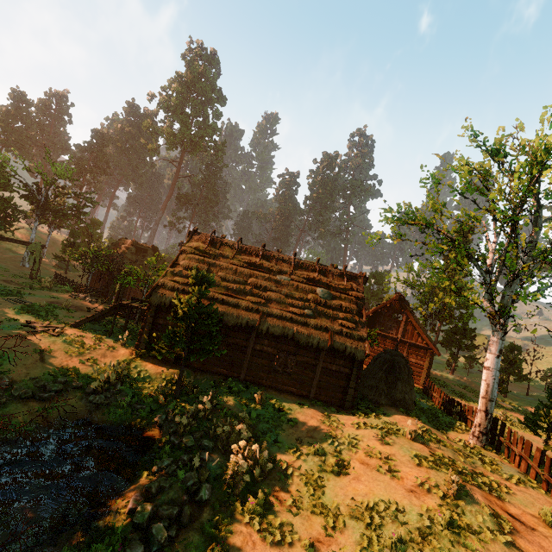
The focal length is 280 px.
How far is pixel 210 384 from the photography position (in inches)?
575

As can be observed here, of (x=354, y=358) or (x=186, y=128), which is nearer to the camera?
(x=354, y=358)

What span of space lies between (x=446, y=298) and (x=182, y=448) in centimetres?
2961

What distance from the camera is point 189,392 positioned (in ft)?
44.5

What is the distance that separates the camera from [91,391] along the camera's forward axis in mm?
11781

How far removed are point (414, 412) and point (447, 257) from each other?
37.5 metres

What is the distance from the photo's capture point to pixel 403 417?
14008 millimetres

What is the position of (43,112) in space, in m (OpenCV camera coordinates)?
(-48.93, -34.40, 58.09)

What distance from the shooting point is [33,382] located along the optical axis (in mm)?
11266

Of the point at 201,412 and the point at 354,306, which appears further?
the point at 354,306

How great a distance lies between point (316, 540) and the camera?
749 cm

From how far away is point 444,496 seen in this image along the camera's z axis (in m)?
8.27

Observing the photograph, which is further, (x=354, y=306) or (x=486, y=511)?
(x=354, y=306)

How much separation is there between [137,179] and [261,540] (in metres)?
77.0

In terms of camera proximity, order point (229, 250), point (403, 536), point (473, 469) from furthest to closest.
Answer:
point (229, 250)
point (473, 469)
point (403, 536)

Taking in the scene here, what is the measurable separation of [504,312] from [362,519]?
10691 millimetres

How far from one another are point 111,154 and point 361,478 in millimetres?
75760

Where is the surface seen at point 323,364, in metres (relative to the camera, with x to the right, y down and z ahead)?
(2.63, 4.94, 15.43)

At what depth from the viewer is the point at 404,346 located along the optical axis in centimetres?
2689

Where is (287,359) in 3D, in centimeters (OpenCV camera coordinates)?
(66, 469, 1556)

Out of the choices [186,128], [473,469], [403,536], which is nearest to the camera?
[403,536]

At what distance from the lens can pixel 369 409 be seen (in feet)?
49.1

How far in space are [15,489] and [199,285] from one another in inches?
339
